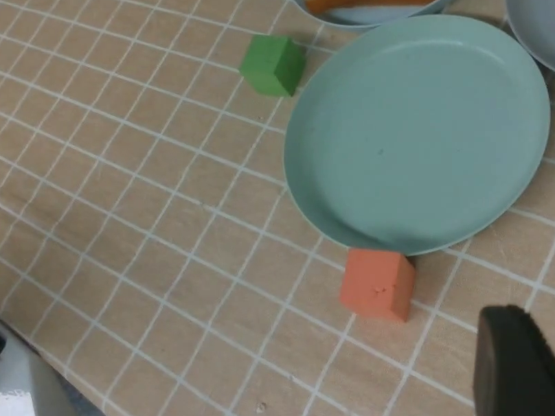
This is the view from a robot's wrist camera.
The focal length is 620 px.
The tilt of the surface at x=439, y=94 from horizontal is 1 deg.
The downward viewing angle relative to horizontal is 54 deg.
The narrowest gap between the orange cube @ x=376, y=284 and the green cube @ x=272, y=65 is 0.161 m.
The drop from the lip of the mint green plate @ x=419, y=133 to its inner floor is 0.016 m.
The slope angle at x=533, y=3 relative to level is 16 deg.
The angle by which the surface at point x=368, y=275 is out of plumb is 89 deg.
